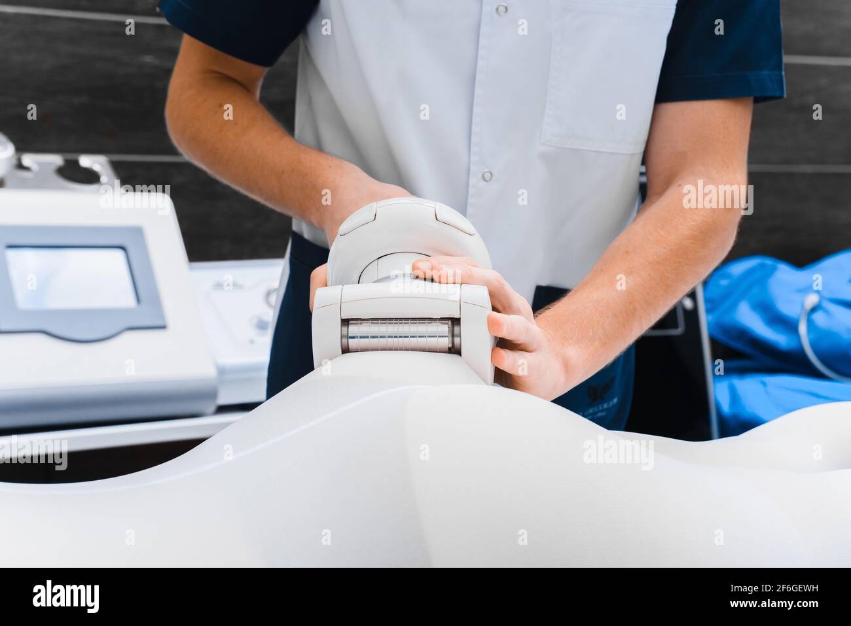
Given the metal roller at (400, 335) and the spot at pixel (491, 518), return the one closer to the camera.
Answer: That's the spot at pixel (491, 518).
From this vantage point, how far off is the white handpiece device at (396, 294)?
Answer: Depth: 90.1 centimetres.
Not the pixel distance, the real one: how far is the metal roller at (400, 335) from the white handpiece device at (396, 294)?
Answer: I'd say 3.1 centimetres.
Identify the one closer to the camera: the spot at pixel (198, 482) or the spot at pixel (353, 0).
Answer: Should be the spot at pixel (198, 482).
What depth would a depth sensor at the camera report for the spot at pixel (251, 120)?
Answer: Roughly 129.2 centimetres from the viewpoint.
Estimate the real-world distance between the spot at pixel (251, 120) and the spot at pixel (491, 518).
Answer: Around 66.3 centimetres, point to point.
